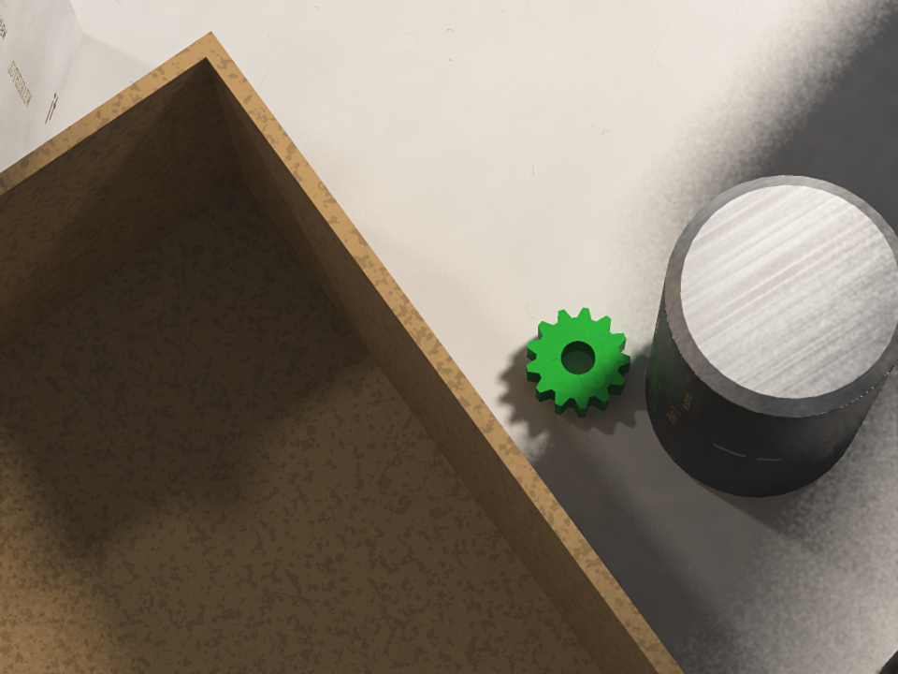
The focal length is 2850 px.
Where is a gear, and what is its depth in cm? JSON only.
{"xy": [585, 342], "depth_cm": 85.9}
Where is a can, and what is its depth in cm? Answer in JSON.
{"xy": [773, 334], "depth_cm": 74.6}
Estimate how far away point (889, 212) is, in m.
0.88
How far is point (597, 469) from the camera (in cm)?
86.3
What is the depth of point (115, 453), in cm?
86.4
